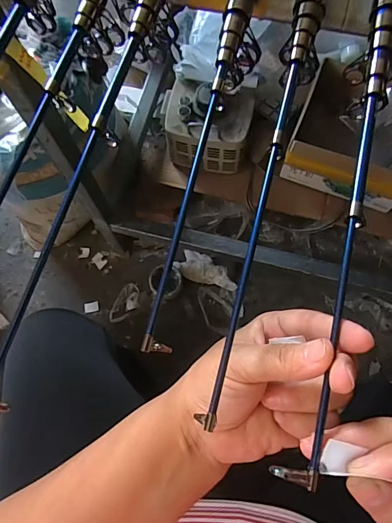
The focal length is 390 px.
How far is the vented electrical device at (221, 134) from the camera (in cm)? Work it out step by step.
Edge pixels: (201, 83), (189, 168)
Real size: about 20.3 cm
Apparent size = sqrt((201 - 189)^2 + (168 - 83)^2) = 86 px
Depth = focal length * real size / apparent size = 390 * 20.3 / 86 = 92.1 cm
